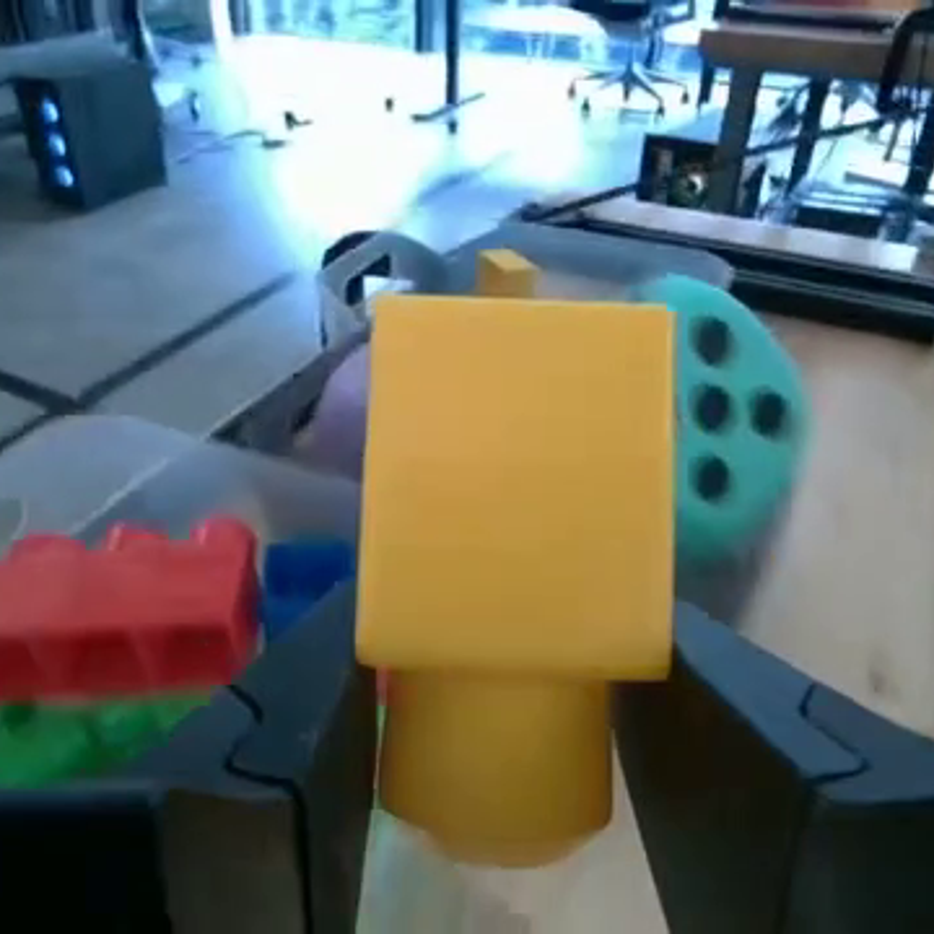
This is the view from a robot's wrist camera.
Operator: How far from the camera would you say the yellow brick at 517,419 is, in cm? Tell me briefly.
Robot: 8.5 cm from the camera.
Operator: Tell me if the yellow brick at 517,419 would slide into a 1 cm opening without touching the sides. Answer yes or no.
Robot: no
